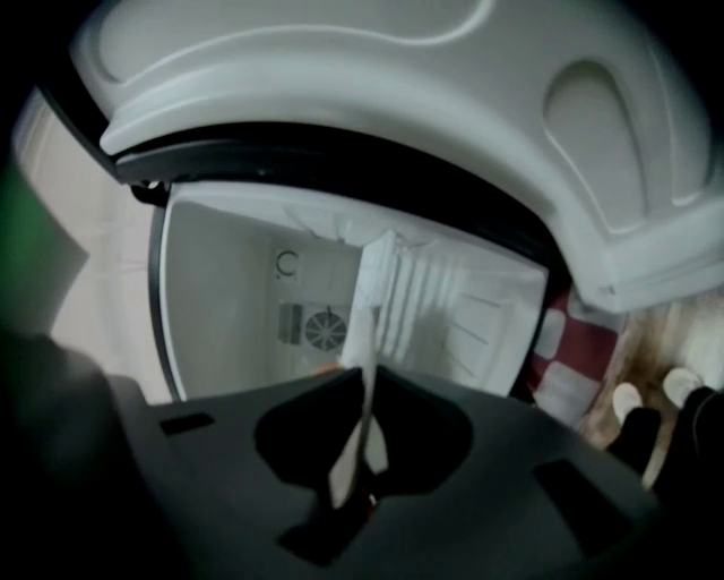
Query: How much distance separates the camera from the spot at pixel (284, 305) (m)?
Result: I'd estimate 0.312 m.
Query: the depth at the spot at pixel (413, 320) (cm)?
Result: The spot at pixel (413, 320) sits about 35.2 cm away.
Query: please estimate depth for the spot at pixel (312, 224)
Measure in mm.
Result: That's 165 mm.
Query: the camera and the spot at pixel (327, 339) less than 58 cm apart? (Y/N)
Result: Y
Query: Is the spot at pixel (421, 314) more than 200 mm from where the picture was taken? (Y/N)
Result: Y
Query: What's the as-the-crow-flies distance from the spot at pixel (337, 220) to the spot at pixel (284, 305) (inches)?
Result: It comes to 9.4 in.
